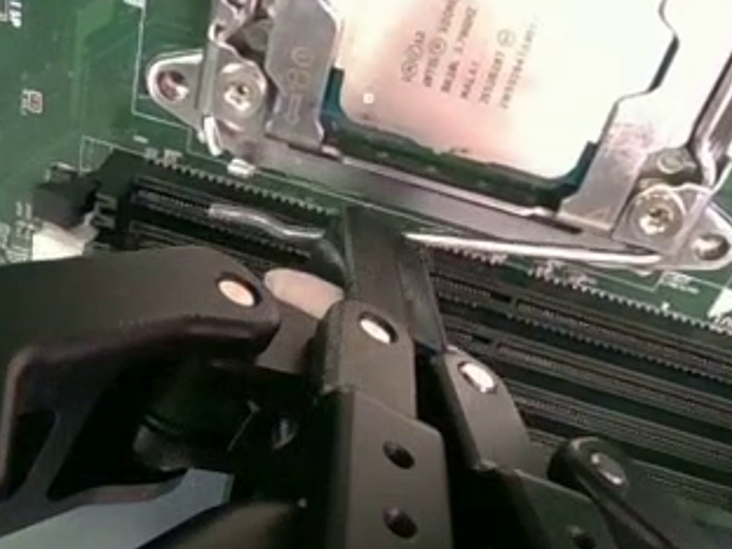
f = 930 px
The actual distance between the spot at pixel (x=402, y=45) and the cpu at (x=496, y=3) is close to 15 mm.
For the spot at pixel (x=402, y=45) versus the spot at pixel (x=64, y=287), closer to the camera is the spot at pixel (x=64, y=287).
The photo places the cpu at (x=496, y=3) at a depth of 136 mm.
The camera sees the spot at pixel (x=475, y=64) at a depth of 141 mm.
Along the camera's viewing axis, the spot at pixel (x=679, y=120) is 143 mm out.
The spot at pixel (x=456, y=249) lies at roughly 169 mm from the camera.
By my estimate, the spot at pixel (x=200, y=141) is 163 mm from the camera.
